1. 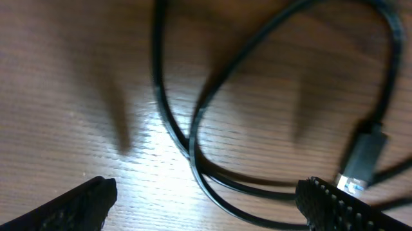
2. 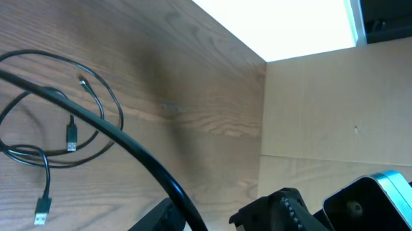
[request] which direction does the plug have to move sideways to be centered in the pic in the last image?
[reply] right
